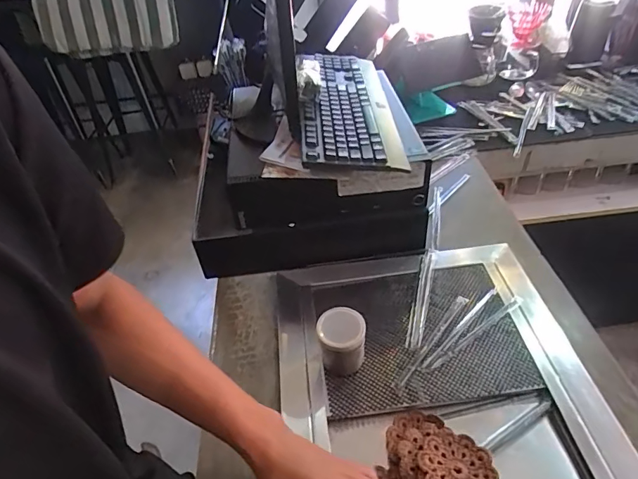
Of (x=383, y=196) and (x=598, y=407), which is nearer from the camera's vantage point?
(x=598, y=407)

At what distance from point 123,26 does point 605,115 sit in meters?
2.36

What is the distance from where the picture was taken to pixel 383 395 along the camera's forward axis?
0.63m

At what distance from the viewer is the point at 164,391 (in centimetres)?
43.2

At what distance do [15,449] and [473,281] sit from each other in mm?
705

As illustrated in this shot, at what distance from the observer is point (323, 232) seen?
782 mm

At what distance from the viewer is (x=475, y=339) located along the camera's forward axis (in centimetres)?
68.3

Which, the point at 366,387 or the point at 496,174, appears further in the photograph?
the point at 496,174

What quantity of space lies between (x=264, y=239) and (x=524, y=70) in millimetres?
1109

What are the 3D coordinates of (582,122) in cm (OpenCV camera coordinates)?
(66.7, -29.5, 113.1)

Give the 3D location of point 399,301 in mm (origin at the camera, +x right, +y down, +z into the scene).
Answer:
(137, 106, 750)

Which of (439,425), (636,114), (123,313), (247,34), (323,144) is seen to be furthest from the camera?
(247,34)

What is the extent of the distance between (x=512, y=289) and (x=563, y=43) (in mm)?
932

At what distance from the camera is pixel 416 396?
62.0 centimetres

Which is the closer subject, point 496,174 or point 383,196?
point 383,196

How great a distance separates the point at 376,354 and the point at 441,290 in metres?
0.17

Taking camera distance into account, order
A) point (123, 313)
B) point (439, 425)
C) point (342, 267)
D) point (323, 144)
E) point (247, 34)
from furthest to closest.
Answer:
point (247, 34), point (342, 267), point (323, 144), point (439, 425), point (123, 313)

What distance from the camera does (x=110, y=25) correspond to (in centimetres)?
246.5

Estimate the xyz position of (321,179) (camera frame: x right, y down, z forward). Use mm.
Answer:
(3, -94, 699)

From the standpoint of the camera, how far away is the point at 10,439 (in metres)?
0.19

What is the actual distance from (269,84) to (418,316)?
1.712 feet

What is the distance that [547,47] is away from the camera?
1320 mm

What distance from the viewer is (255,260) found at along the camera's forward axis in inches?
32.43
